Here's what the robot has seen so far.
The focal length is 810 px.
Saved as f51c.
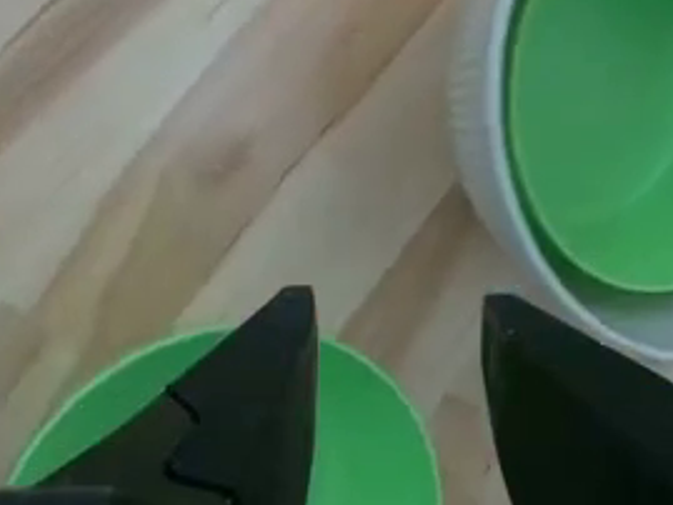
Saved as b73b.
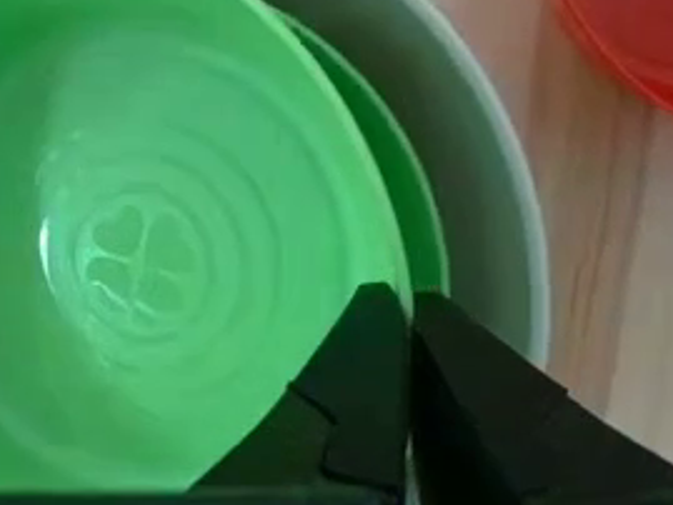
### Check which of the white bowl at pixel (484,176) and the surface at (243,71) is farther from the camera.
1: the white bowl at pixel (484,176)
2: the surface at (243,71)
1

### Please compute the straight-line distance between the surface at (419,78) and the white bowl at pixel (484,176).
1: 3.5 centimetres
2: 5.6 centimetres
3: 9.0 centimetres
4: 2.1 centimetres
4

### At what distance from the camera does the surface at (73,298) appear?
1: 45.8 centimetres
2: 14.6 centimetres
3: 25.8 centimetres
2

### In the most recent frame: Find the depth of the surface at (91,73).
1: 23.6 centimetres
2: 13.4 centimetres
2

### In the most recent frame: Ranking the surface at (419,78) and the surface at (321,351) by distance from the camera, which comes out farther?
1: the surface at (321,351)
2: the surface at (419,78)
2

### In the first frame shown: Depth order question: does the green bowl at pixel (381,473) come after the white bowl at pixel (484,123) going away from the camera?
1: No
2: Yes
2

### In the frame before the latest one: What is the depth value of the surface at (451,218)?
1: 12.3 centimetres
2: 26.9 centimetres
2

